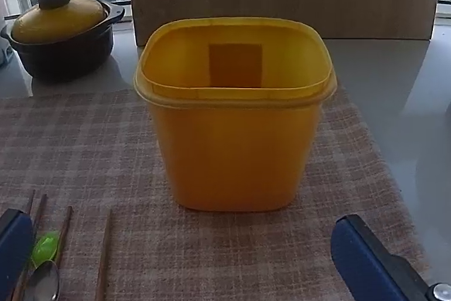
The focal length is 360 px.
<question>Seen from the wrist camera, is moving the bin near (235, 92) toward the slender brown wooden chopstick near (102, 280) a move to the right or to the left?</question>
<answer>Left.</answer>
<question>Horizontally in the photo, is the path from the metal spoon near (40, 296) to the bin near (235, 92) to the right or to the left?</question>
<answer>Right.</answer>
<question>I need the image direction: is the slender brown wooden chopstick near (102, 280) up or down from the bin near (235, 92) in this shot?</question>
<answer>Down.</answer>
<question>In the camera image, is the bin near (235, 92) up or down from the metal spoon near (40, 296)?</question>
<answer>Up.</answer>
